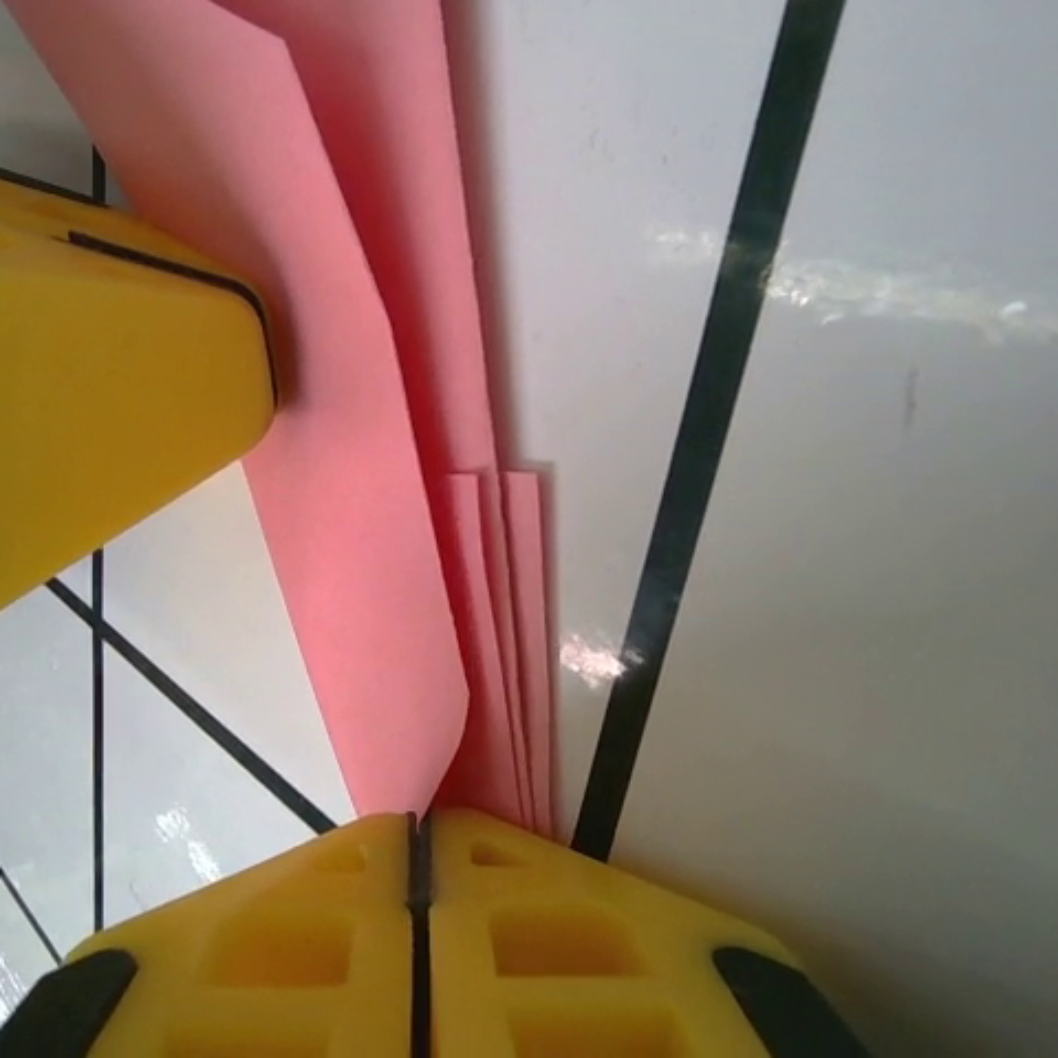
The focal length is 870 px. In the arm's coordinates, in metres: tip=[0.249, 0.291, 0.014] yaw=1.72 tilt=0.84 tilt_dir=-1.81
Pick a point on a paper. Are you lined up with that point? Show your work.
Paper: pixel (190, 100)
Where the gripper would land if lowered vertically: (453, 842)
Error right in the picture ≈ -0.028 m
Error up in the picture ≈ 0.081 m
Picture right, in the arm's axes = (cos(yaw), sin(yaw)) = (cos(1.72), sin(1.72)) = (-0.149, 0.989)
Picture up, in the arm's axes = (-sin(yaw), cos(yaw)) = (-0.989, -0.149)
Move = error right × picture right + error up × picture up = -0.028 × (-0.149, 0.989) + 0.081 × (-0.989, -0.149) = (-0.076, -0.040) m
Target = tip + move = (0.249, 0.291) + (-0.076, -0.040) = (0.173, 0.251) m
Distance to move = √((-0.076)² + (-0.040)²) = 0.086 m
Lined up (within 0.02 m)? 0.086 ≥ 0.02, so no
